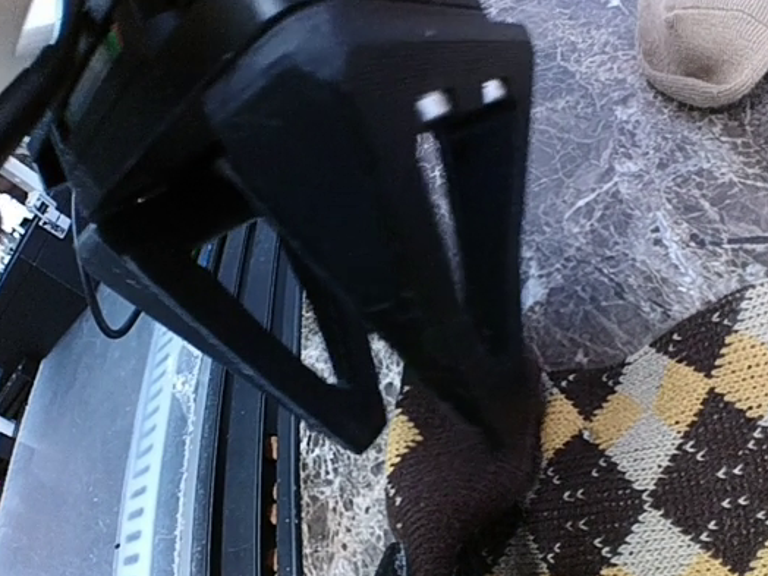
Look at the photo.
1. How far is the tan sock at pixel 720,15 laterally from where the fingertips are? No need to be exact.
Right 8 cm.
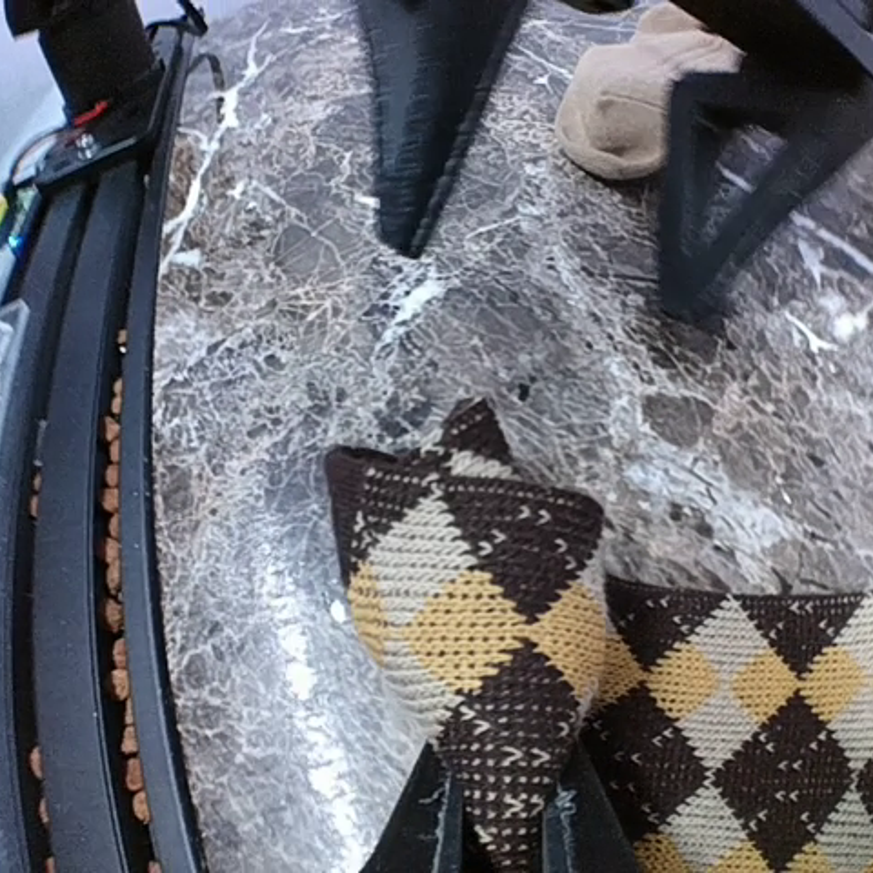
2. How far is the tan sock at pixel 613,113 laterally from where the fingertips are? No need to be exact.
Right 4 cm.
